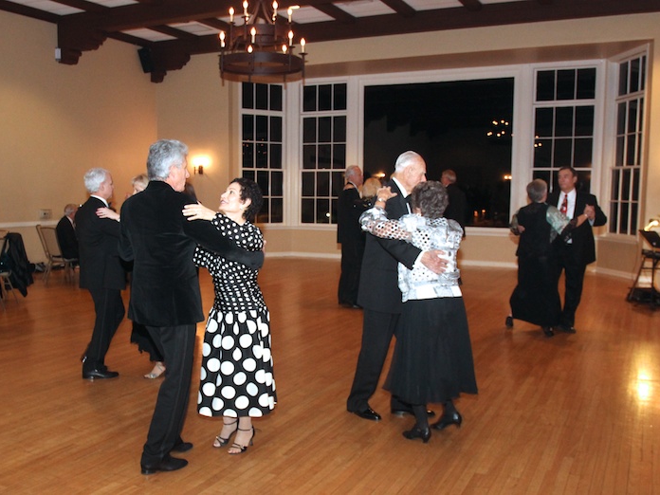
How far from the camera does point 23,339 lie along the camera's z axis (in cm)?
609

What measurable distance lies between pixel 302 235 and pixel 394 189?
380 inches

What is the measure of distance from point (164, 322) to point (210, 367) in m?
0.42

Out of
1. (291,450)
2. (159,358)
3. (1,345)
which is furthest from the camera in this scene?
(1,345)

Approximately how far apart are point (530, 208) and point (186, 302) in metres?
4.18

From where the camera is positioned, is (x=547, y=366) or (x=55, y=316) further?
(x=55, y=316)

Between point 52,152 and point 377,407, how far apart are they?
344 inches

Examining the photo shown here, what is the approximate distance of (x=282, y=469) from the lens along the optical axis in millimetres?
3319

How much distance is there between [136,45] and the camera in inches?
502

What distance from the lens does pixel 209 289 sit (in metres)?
9.00

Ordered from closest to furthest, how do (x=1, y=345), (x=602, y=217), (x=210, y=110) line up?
(x=1, y=345) < (x=602, y=217) < (x=210, y=110)

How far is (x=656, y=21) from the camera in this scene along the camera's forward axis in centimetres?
980

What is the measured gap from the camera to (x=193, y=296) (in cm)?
305

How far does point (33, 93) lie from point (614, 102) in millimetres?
9511

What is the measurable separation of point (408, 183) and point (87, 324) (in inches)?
171

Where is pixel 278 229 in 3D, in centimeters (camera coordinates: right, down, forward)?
(-105, -35, 1337)

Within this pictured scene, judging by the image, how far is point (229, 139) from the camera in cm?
1277

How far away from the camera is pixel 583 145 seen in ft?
37.9

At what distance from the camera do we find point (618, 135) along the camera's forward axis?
1111 cm

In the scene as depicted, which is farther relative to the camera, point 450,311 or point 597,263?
point 597,263

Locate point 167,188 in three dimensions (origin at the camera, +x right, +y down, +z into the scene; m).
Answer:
(-0.74, -0.27, 3.00)

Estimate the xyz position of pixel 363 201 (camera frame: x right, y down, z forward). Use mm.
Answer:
(339, -466, 6759)

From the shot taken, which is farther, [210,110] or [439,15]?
[210,110]
